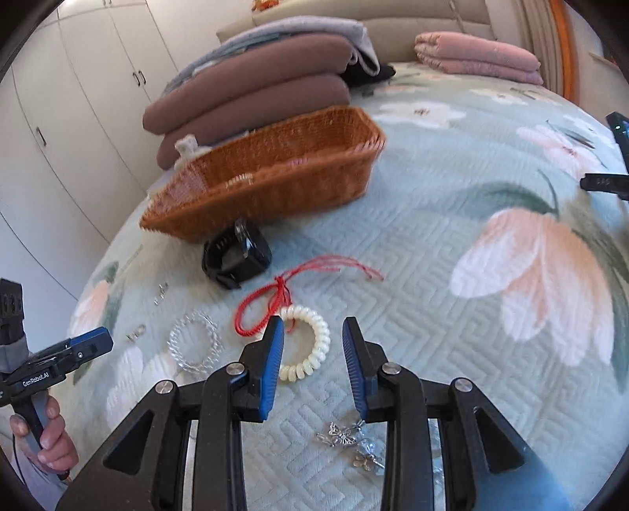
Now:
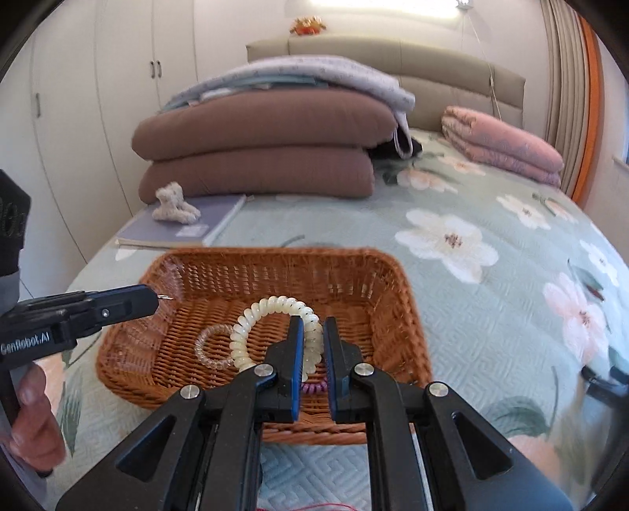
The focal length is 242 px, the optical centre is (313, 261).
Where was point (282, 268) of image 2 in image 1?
[275, 137]
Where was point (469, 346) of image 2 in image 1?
[440, 155]
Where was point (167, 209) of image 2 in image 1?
[186, 155]
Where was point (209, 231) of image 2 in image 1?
hidden
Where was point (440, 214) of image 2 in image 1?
[410, 102]
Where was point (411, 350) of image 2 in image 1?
[365, 129]
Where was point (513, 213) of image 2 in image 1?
[486, 96]
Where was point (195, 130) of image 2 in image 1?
[194, 96]
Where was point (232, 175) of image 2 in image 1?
[232, 119]
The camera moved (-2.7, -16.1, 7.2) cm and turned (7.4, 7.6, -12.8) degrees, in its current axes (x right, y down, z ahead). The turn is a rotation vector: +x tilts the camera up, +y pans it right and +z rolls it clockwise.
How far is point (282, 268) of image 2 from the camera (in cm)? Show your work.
Same point in image 1: (275, 137)
Lens distortion: too large to triangulate
Depth ≈ 26.2 cm
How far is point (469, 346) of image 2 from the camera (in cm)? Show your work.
Same point in image 1: (440, 155)
Lens distortion: too large to triangulate
Depth ≈ 22.0 cm
